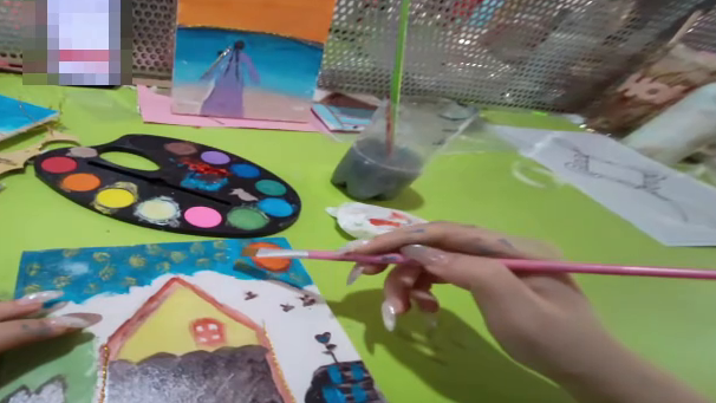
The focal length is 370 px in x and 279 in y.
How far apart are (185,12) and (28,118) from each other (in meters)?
0.22

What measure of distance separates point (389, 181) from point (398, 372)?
0.21m

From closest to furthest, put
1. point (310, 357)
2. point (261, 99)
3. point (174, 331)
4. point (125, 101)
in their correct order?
1. point (174, 331)
2. point (310, 357)
3. point (125, 101)
4. point (261, 99)

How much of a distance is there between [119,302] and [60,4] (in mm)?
478

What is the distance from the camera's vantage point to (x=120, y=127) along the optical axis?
325 millimetres

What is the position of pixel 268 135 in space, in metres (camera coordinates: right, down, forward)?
(-0.094, -0.098, 0.420)

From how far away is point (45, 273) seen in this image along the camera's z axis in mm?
162

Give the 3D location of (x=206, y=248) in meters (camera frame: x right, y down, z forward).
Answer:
(-0.095, 0.041, 0.233)

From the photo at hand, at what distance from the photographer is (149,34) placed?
407 millimetres

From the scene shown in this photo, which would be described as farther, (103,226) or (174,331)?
(103,226)

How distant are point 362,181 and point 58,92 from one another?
1.159 ft

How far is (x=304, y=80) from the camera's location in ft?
1.51

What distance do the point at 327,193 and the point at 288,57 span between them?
0.23m

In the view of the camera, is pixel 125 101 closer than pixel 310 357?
No

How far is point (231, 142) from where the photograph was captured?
374 millimetres

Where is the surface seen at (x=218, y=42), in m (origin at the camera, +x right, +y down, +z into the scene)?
(-0.141, -0.228, 0.393)

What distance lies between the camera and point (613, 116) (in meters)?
0.82

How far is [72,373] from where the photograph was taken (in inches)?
5.08

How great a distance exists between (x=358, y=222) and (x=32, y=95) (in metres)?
0.38

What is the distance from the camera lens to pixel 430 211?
1.336 ft

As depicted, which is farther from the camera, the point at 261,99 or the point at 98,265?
the point at 261,99

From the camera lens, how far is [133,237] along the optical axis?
21.4 cm

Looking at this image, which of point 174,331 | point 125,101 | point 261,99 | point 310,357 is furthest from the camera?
point 261,99
